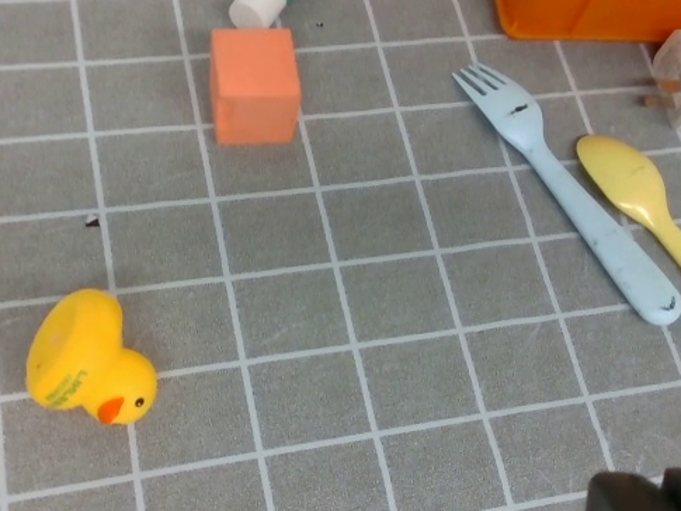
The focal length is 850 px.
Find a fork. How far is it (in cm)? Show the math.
Location: (508, 105)
Opposite edges: (476, 65), (673, 319)
Apparent span = sqrt((673 - 476)**2 + (319 - 65)**2) = 321 px
Actual span ~ 16.2 cm
Depth = focal length * actual span / apparent span = 850 * 16.2 / 321 = 42.9 cm
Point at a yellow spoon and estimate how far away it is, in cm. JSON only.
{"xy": [626, 176], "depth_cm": 41.9}
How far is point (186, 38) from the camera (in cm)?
42.5
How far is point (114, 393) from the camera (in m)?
0.319
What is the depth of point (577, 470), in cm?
36.8
